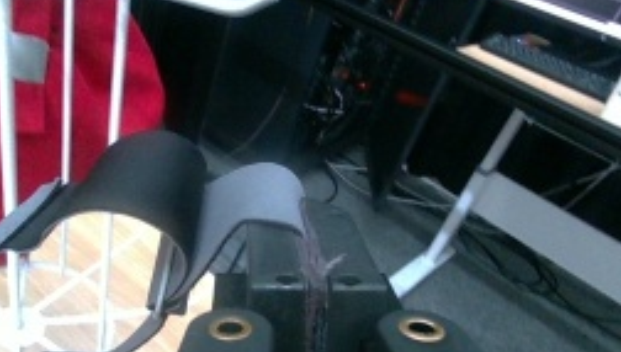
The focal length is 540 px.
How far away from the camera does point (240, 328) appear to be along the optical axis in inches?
2.81

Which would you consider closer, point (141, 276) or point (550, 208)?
point (141, 276)

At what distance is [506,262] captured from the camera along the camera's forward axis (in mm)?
1989

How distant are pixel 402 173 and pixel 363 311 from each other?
88.71 inches

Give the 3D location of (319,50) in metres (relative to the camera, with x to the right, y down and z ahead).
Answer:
(0.019, -0.368, 1.632)

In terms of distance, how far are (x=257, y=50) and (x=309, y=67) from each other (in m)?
0.200

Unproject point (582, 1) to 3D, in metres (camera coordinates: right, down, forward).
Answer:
(0.637, -0.411, 1.399)

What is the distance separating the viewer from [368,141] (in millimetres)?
2220

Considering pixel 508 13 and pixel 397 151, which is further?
pixel 397 151

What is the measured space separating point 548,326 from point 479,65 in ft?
3.561

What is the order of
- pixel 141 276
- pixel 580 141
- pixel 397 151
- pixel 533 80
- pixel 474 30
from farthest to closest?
pixel 397 151 → pixel 474 30 → pixel 533 80 → pixel 580 141 → pixel 141 276

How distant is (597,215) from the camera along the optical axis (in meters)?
1.717

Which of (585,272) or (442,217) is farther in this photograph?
(442,217)

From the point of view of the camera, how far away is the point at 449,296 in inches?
68.22

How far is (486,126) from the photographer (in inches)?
81.99

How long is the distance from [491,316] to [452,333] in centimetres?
177.8

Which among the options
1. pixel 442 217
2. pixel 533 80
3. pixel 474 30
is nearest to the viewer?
pixel 533 80

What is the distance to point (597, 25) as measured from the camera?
1.393 metres

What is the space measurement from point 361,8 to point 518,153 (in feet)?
2.970

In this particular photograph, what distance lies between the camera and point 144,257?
62.4 cm

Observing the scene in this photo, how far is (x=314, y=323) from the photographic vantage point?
0.261 ft

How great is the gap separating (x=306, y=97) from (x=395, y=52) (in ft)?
1.656

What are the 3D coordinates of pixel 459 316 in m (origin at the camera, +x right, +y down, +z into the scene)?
(0.447, 0.429, 1.664)
